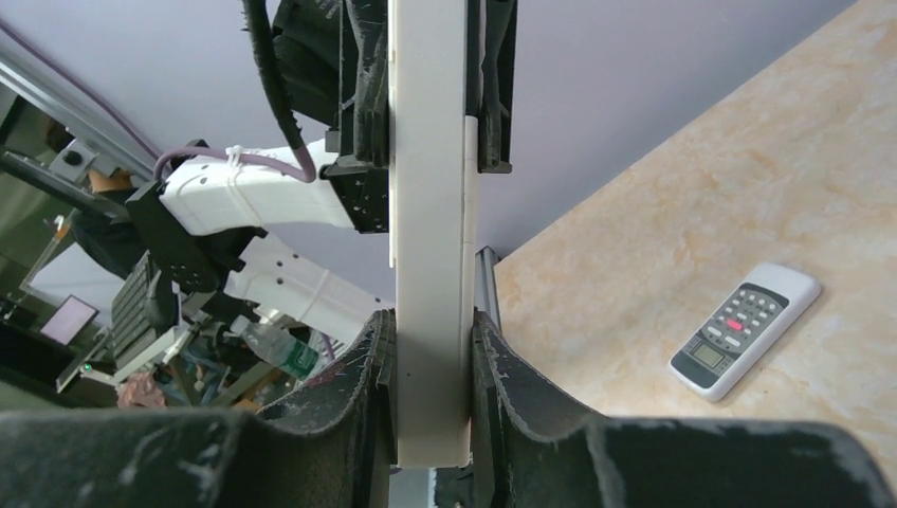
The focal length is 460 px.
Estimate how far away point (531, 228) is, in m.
0.81
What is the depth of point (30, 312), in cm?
307.9
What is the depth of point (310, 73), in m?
0.27
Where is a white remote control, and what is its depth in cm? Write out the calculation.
Position in the image: (776, 291)
Edge pixels: (688, 386), (795, 272)
Span in the image = √((795 − 688)² + (386 − 272)²) = 156 px
Actual span ≈ 13.2 cm
Distance from the camera = focal length × actual span / span in the image = 460 × 13.2 / 156 = 38.9 cm
